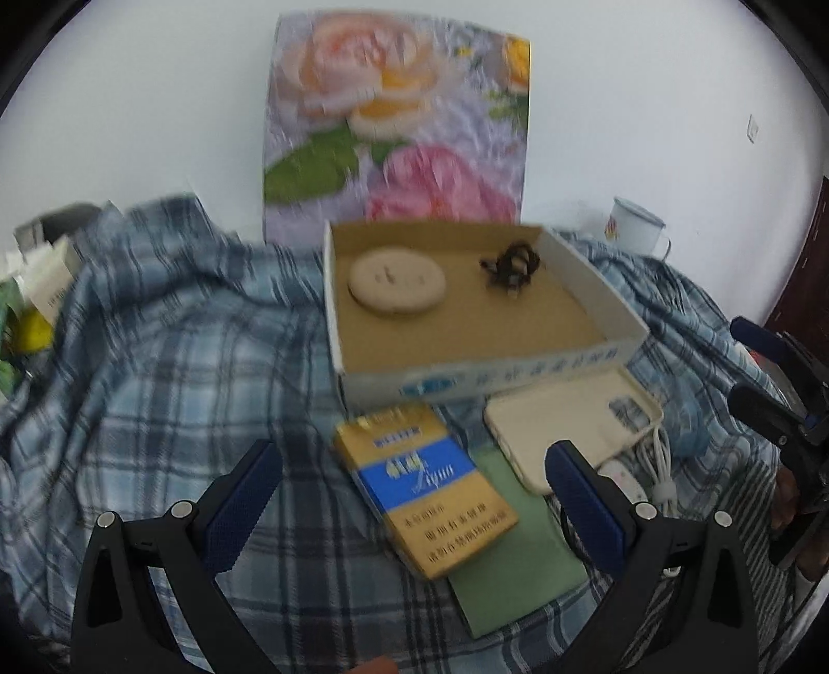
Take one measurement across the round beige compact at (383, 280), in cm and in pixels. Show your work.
Real size ~ 8.0 cm
Endpoints: (348, 280), (445, 280)
Apparent size = 445 - 348 = 97 px
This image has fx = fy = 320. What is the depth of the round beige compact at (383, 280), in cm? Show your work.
Depth = focal length * real size / apparent size = 320 * 8.0 / 97 = 26.4 cm
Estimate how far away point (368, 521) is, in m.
0.137
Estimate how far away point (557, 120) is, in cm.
36.3
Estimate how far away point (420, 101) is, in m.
0.263
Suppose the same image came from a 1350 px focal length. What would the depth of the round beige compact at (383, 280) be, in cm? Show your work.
Depth = focal length * real size / apparent size = 1350 * 8.0 / 97 = 111.3 cm
